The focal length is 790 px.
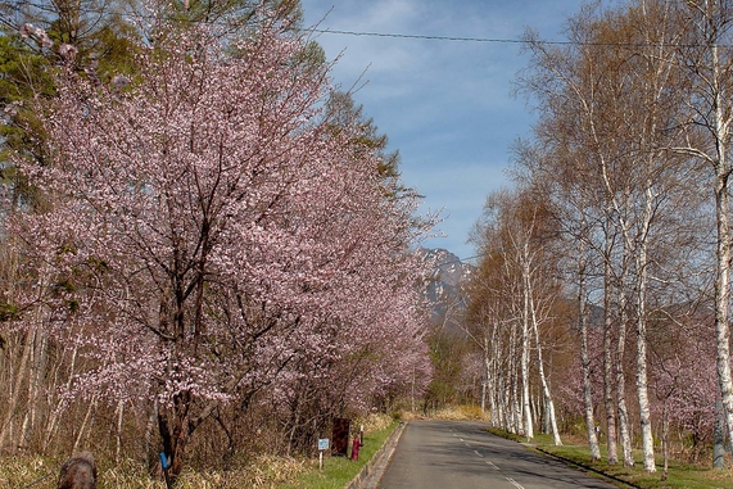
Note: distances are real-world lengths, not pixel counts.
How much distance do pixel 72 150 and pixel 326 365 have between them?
8.00 metres

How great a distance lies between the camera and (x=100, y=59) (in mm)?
18782

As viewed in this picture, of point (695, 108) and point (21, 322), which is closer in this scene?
point (21, 322)

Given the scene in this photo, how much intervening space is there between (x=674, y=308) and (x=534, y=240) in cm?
1053

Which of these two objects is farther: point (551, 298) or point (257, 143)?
point (551, 298)

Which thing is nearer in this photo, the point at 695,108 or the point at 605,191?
the point at 695,108

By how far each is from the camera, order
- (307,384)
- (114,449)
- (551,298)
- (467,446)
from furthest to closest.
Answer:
(551,298), (467,446), (307,384), (114,449)

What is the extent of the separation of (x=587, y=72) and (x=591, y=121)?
214 centimetres

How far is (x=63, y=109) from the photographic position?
41.7ft

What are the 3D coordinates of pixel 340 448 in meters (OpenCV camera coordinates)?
(-0.63, 5.10, 19.86)

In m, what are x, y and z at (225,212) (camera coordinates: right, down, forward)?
(-1.97, -0.45, 11.10)

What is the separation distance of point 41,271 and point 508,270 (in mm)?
33480

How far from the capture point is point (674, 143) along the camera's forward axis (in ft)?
68.9

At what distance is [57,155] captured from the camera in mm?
14862

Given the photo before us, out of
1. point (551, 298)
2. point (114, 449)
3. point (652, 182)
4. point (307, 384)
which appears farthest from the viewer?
point (551, 298)

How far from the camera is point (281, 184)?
11.9 meters

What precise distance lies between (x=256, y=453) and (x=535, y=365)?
49.2 m

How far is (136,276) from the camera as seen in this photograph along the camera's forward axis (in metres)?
12.9

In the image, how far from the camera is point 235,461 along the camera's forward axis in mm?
13488

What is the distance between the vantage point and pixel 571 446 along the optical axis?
119ft

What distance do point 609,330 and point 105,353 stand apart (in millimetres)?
16498

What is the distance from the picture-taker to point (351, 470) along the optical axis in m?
17.0

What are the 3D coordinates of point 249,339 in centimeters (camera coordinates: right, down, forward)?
(-188, 153, 1288)
